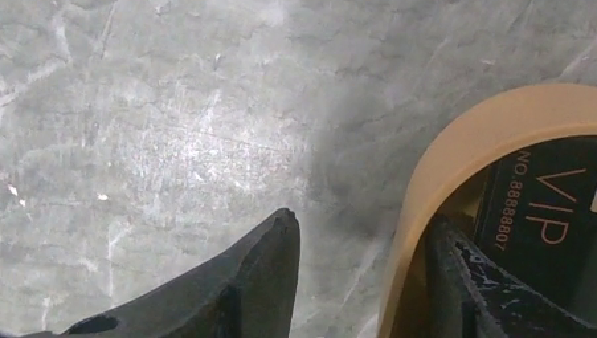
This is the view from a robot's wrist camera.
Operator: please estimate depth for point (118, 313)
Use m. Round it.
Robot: 0.09
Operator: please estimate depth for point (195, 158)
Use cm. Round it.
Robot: 17
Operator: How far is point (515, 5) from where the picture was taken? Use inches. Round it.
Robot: 5
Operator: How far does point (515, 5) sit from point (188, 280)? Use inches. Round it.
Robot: 4
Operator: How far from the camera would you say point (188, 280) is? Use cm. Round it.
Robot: 10
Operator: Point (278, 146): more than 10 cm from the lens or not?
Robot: yep
